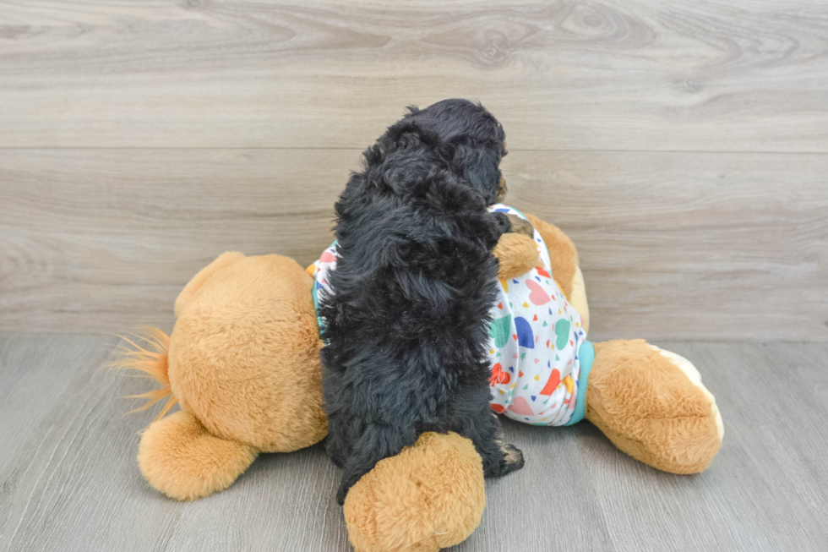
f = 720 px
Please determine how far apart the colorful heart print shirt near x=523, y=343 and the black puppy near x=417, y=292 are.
118 millimeters
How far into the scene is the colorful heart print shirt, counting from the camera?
527 millimeters
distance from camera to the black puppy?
447 millimeters
